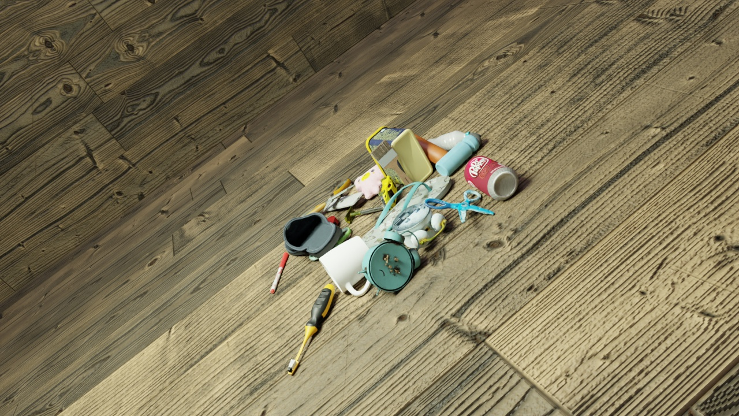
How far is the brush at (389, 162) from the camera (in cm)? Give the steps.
Opposite edges: (377, 145), (406, 184)
Real size across the line of sight: about 10.7 cm
Size in pixels = sqrt((406 - 377)^2 + (184 - 145)^2) = 49 px
Focal length: about 530 px
Distance from the camera = focal length * real size / size in pixels = 530 * 10.7 / 49 = 115.7 cm
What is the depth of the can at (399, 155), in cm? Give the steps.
Opposite edges: (381, 127), (415, 181)
Real size across the line of sight: about 14.9 cm
Size in pixels = sqrt((415 - 381)^2 + (181 - 127)^2) = 64 px
Distance from the camera = focal length * real size / size in pixels = 530 * 14.9 / 64 = 123.4 cm
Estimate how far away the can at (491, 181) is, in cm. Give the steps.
Opposite edges: (465, 166), (516, 190)
Real size across the line of sight: about 10.8 cm
Size in pixels = sqrt((516 - 465)^2 + (190 - 166)^2) = 56 px
Distance from the camera = focal length * real size / size in pixels = 530 * 10.8 / 56 = 102.2 cm
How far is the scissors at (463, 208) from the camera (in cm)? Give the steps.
Opposite edges: (424, 202), (494, 214)
Real size across the line of sight: about 13.4 cm
Size in pixels = sqrt((494 - 424)^2 + (214 - 202)^2) = 71 px
Distance from the camera = focal length * real size / size in pixels = 530 * 13.4 / 71 = 100.0 cm
